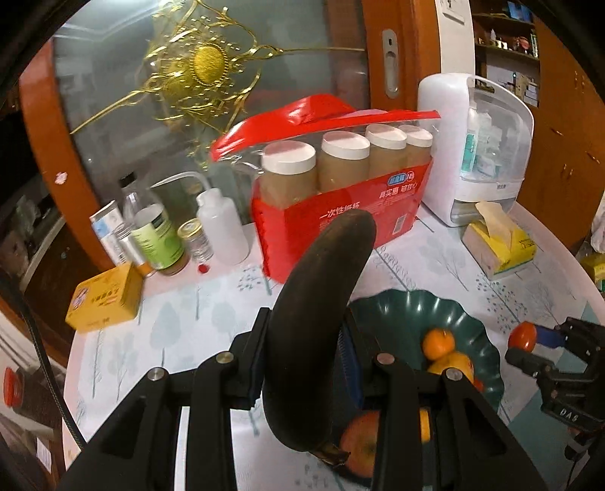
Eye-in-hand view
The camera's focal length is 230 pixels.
Find the distance between the surface at (325, 56) and the surface at (218, 154).
(1) 7 centimetres
(2) 16 centimetres
(3) 35 centimetres
Answer: 3
Looking from the camera, how much further away is the surface at (388, 119) than the surface at (242, 450)?
(1) 6 centimetres
(2) 3 centimetres
Answer: 1
whats closer to the camera the surface at (477, 258) or the surface at (298, 332)
(1) the surface at (477, 258)
(2) the surface at (298, 332)
Answer: 2
From where this photo was taken, how far away is the surface at (218, 154)?
(1) 19 centimetres
(2) 27 centimetres
Answer: 1
how far is it the surface at (388, 119) to the surface at (298, 332)
(1) 3 centimetres
(2) 13 centimetres
(3) 27 centimetres
(4) 6 centimetres
Answer: 3
